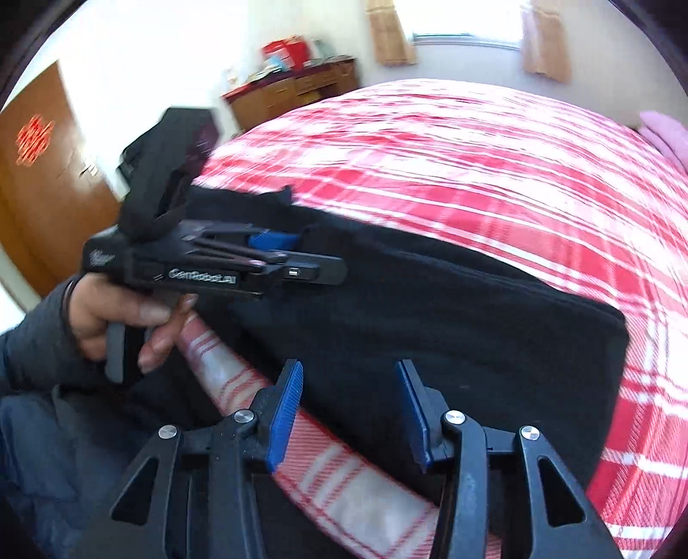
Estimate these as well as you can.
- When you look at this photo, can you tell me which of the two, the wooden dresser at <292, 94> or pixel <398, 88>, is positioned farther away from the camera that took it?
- the wooden dresser at <292, 94>
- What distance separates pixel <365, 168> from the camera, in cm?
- about 33.2 cm
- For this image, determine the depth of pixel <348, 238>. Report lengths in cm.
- about 22.0 cm
